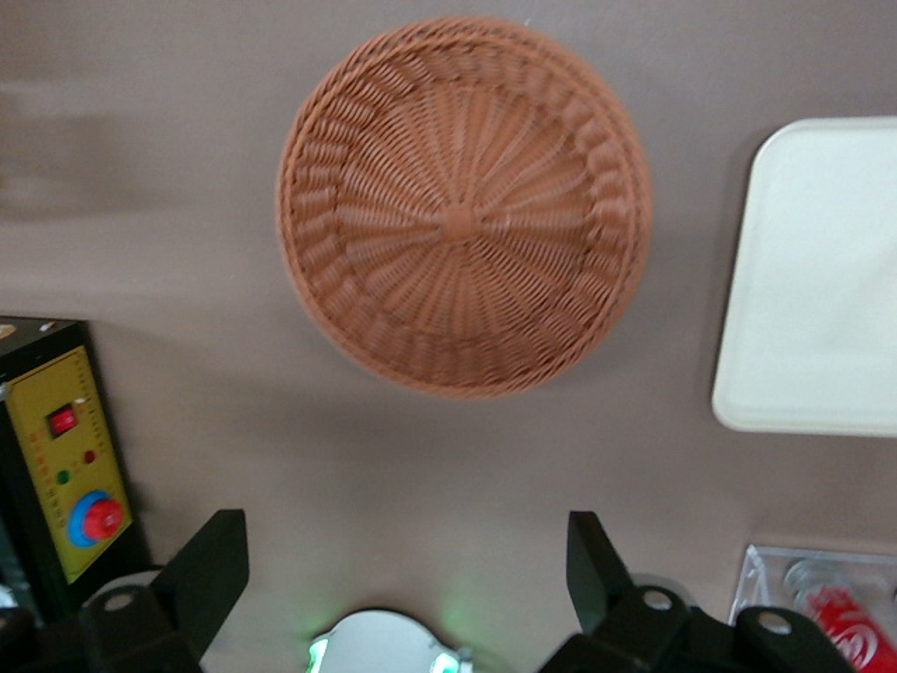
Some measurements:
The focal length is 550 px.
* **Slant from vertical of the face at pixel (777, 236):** 90 deg
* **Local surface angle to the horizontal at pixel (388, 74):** 63 deg
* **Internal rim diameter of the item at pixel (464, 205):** 27 cm
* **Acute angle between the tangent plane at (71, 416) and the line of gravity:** 1 deg
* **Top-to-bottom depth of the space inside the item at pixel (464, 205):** 5 cm
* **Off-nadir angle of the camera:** 23 deg
